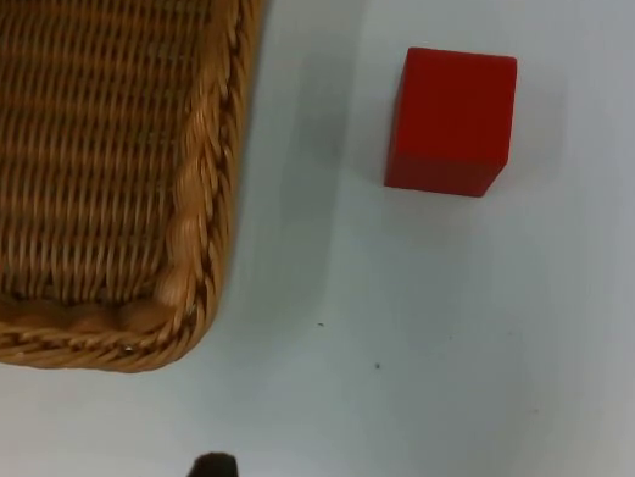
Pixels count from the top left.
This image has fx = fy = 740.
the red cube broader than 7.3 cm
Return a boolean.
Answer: false
